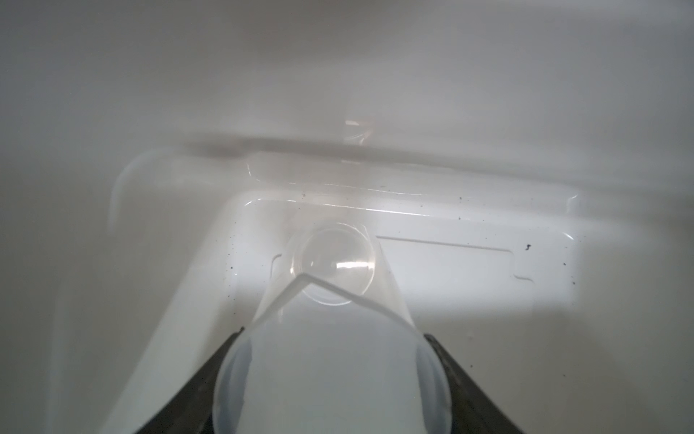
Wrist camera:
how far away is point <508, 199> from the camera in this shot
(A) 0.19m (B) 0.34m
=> A
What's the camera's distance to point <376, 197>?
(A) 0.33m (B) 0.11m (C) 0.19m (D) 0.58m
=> C
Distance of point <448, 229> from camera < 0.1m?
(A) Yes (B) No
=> B
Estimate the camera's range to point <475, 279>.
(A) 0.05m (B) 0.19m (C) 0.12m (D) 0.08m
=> B
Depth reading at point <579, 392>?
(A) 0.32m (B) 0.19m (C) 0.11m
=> B
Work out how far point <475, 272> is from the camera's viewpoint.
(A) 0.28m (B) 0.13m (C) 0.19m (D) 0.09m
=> C
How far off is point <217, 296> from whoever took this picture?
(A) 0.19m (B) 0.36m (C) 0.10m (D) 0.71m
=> A
